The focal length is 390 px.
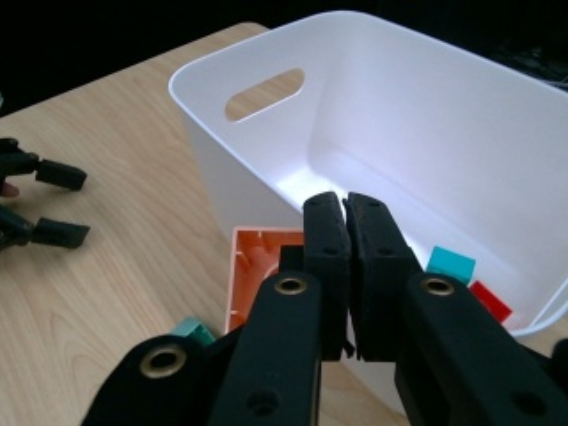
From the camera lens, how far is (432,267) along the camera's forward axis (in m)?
0.277

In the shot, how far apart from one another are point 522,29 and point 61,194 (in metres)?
2.091

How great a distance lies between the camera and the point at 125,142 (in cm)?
45.8

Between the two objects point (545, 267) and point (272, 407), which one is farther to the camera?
point (545, 267)

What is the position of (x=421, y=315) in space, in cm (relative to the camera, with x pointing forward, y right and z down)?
(6.4, 2.3, 1.7)

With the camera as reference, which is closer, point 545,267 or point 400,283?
point 400,283

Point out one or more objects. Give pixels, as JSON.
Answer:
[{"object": "orange block", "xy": [254, 267]}]

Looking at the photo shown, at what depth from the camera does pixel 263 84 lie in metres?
0.523

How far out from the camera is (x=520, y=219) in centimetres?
28.2

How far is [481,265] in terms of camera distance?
0.312m

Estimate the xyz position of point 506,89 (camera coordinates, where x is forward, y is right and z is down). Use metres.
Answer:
(0.248, 0.150, -0.083)

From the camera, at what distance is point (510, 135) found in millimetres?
260

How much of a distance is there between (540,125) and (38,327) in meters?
0.392

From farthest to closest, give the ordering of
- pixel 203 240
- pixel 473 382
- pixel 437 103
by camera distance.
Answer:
pixel 203 240 → pixel 437 103 → pixel 473 382

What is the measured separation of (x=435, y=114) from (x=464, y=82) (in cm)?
3.7

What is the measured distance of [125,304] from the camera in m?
0.317

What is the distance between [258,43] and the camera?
293mm
